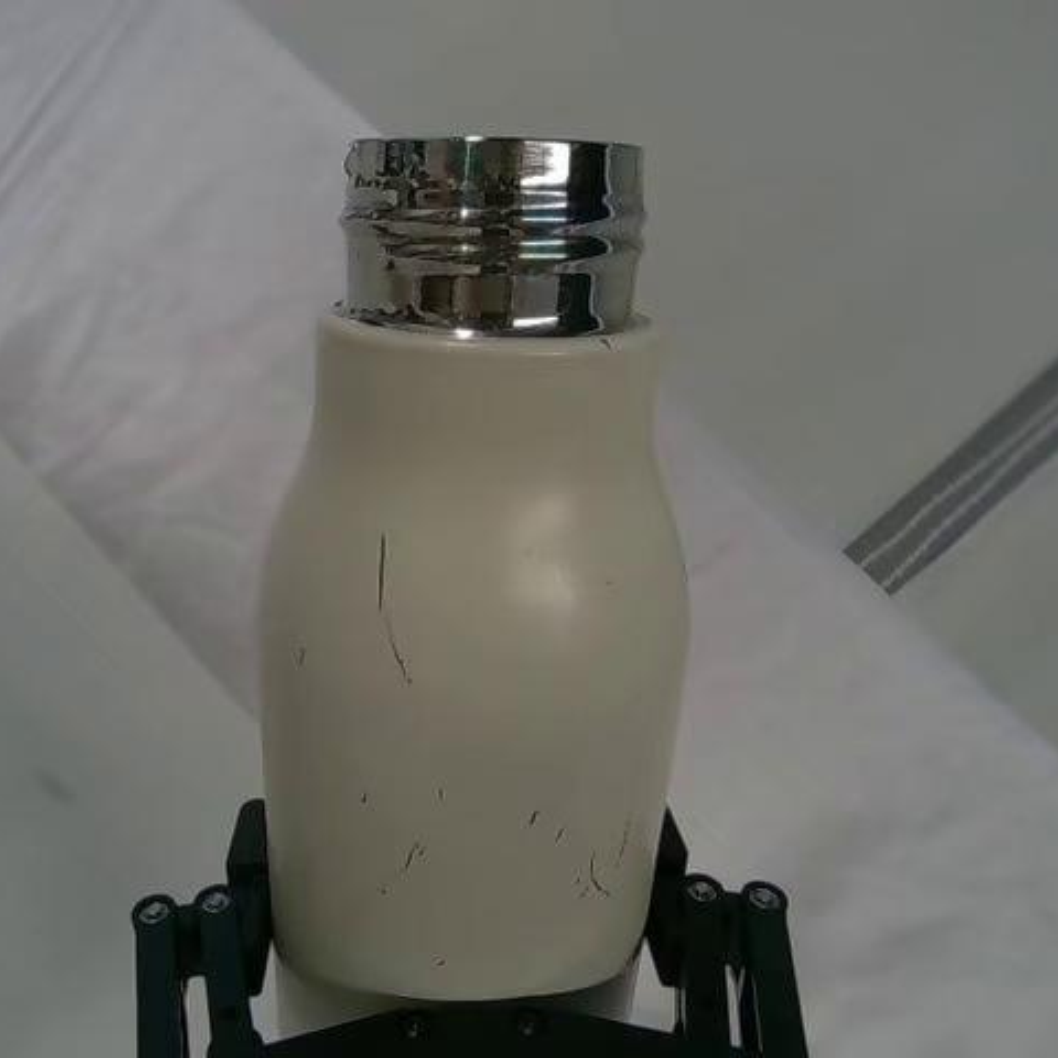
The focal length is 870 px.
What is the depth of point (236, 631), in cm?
59.7
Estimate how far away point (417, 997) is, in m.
0.130
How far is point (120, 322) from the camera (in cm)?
61.0
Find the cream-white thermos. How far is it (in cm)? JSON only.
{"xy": [470, 728], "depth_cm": 11.2}
